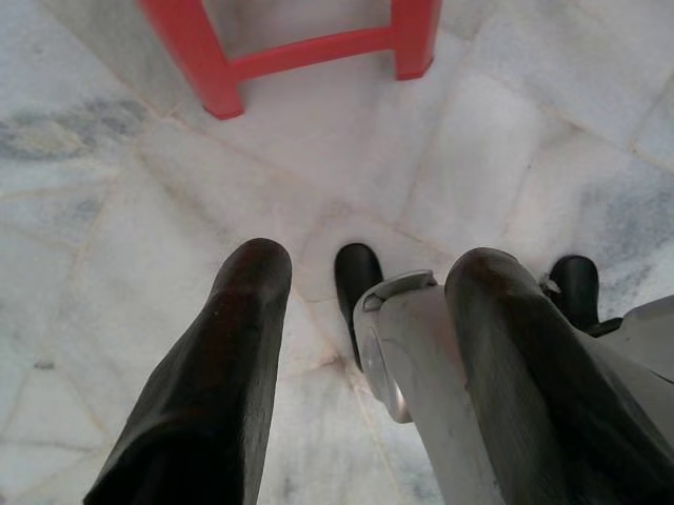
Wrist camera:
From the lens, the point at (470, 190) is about 640 millimetres away.
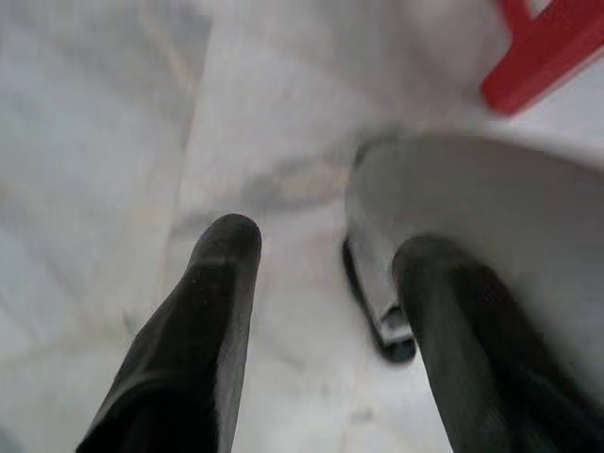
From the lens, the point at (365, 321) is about 565 millimetres away.
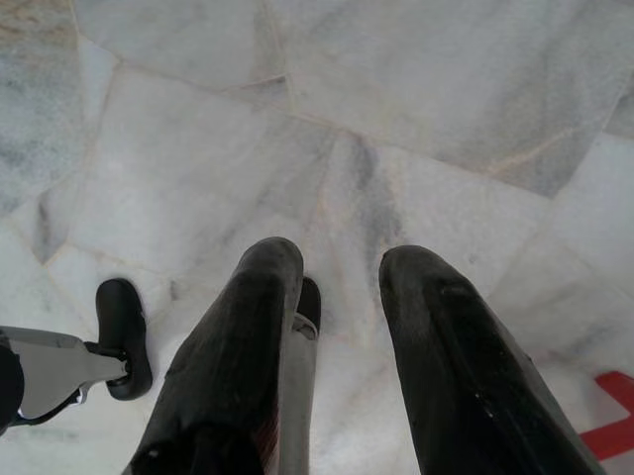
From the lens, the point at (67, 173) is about 665 millimetres away.
